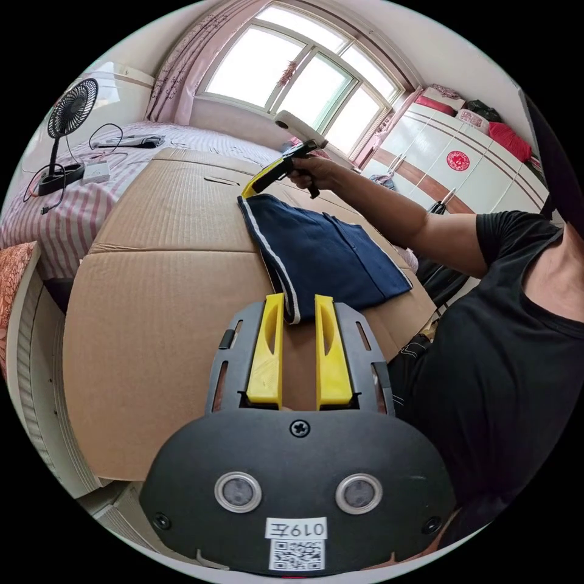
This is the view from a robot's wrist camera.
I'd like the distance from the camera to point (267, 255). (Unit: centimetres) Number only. 42.6
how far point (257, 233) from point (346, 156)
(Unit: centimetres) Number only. 567.8
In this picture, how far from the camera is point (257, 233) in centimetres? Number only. 47.6
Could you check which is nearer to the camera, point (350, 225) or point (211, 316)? point (211, 316)
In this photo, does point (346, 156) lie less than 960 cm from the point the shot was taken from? yes
